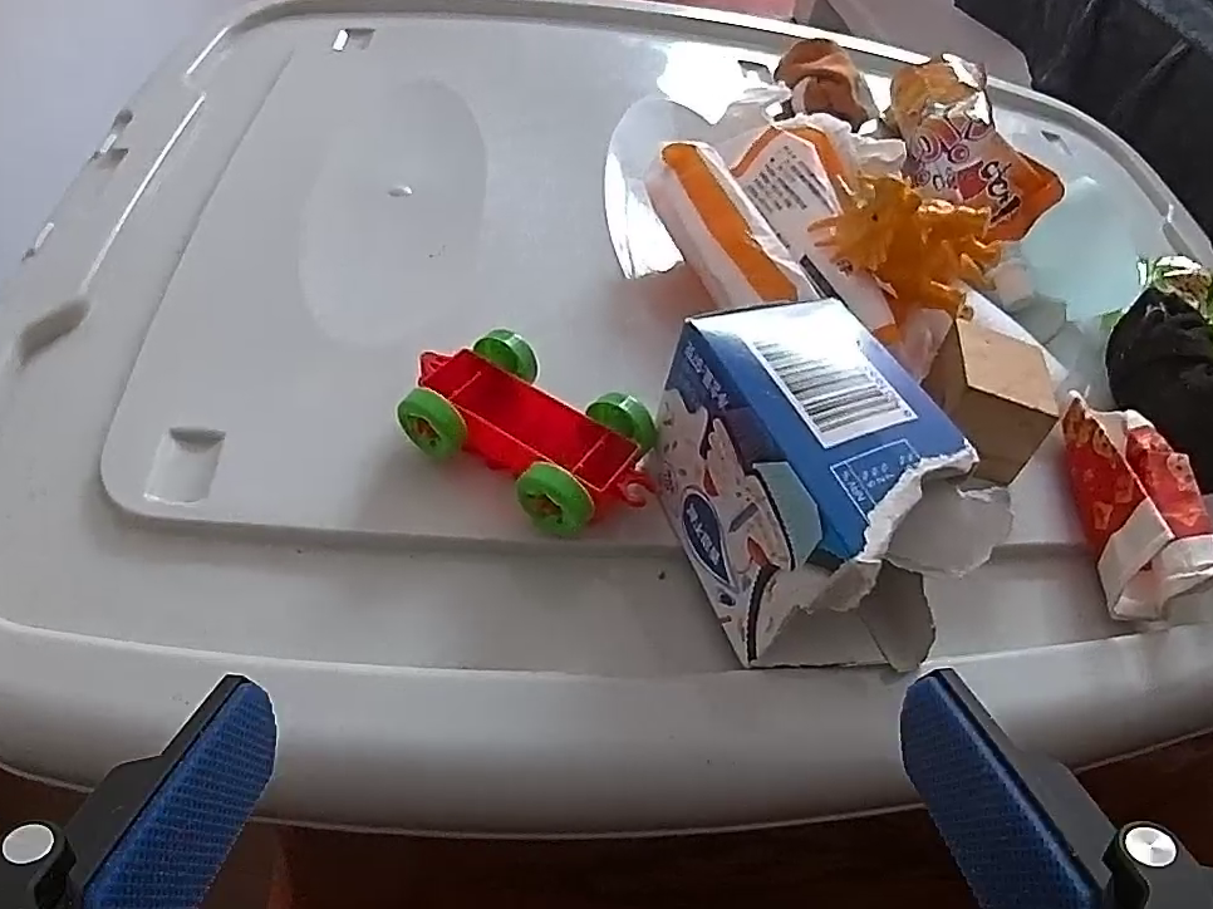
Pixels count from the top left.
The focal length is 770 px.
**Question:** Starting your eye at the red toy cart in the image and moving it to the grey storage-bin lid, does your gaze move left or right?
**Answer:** Left

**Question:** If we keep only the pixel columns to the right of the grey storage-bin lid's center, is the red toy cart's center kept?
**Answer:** Yes

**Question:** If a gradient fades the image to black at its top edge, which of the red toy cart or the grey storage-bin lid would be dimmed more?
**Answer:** The red toy cart

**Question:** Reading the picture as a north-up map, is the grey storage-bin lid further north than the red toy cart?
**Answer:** No

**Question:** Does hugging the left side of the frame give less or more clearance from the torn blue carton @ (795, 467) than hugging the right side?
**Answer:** More

